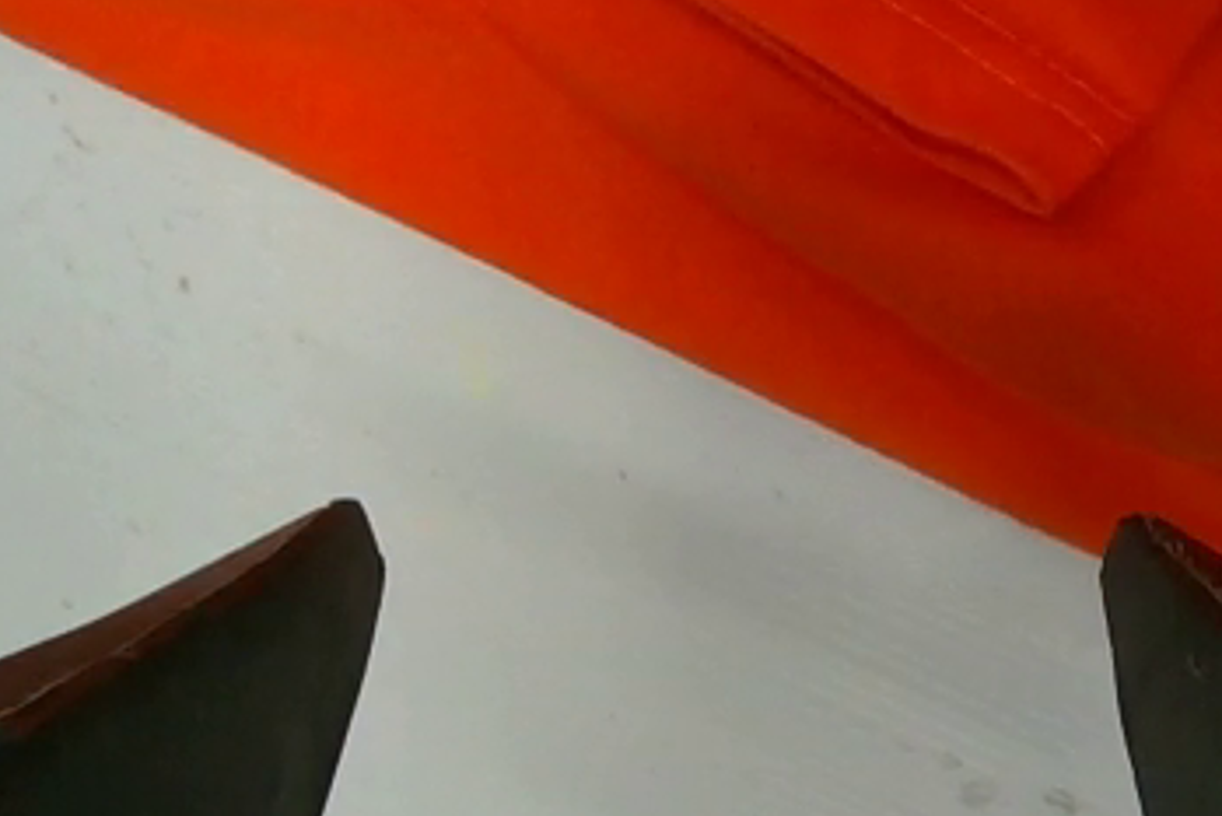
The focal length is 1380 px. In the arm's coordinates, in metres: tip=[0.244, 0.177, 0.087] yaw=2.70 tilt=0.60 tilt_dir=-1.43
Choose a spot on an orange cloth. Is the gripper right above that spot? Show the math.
Orange cloth: at (1055, 1)
Where the gripper would land: (914, 338)
Offset right in the picture ≈ 0.019 m
Offset up in the picture ≈ 0.052 m
Picture right, in the arm's axes = (cos(yaw), sin(yaw)) = (cos(2.70), sin(2.70)) = (-0.904, 0.427)
Picture up, in the arm's axes = (-sin(yaw), cos(yaw)) = (-0.427, -0.904)
Move = offset right · picture right + offset up · picture up = 0.019 · (-0.904, 0.427) + 0.052 · (-0.427, -0.904) = (-0.039, -0.039) m
New position = tip + move = (0.244, 0.177) + (-0.039, -0.039) = (0.205, 0.138) m
Distance to move = √((-0.039)² + (-0.039)²) = 0.055 m
Lined up (within 0.02 m)? 0.055 ≥ 0.02, so no
